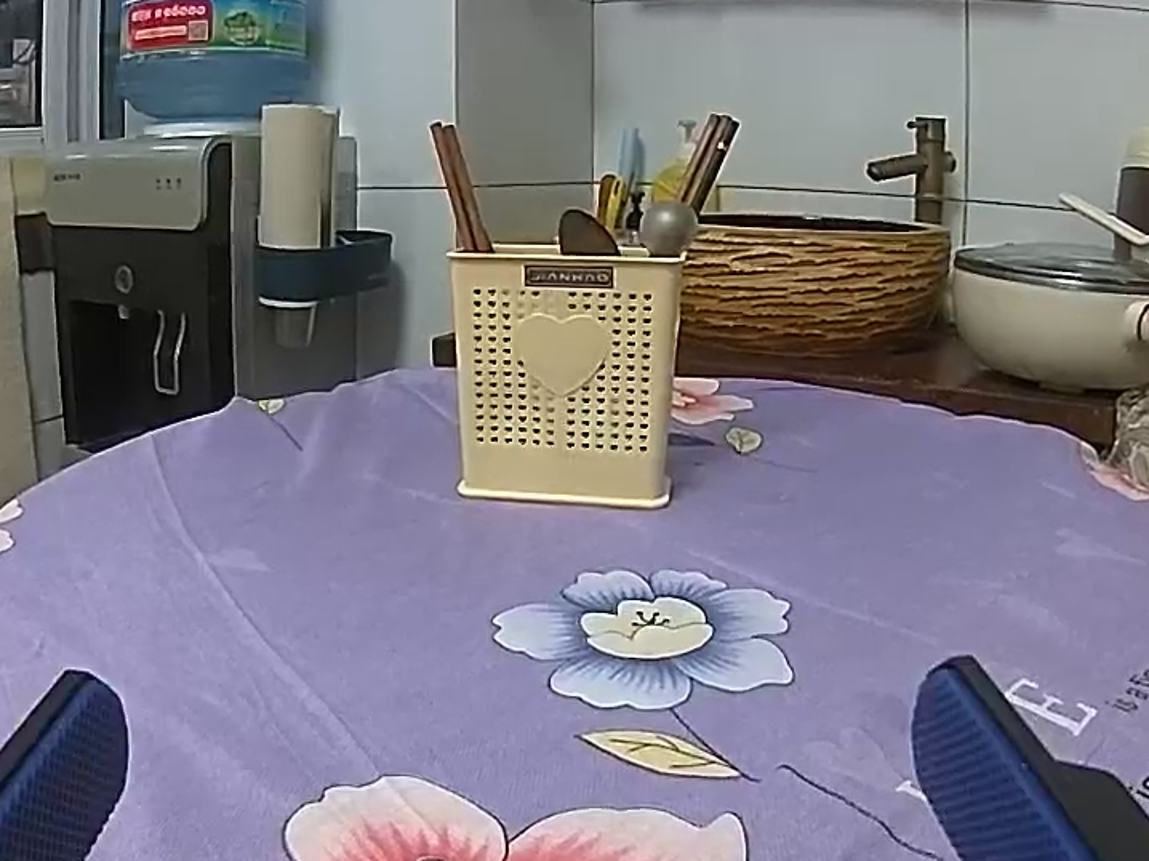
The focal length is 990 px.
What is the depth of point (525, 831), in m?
0.294
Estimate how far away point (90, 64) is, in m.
1.270
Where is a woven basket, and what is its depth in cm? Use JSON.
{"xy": [768, 282], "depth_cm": 102.6}
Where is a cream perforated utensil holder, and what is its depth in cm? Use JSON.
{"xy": [565, 346], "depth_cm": 58.5}
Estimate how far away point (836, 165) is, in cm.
137.1
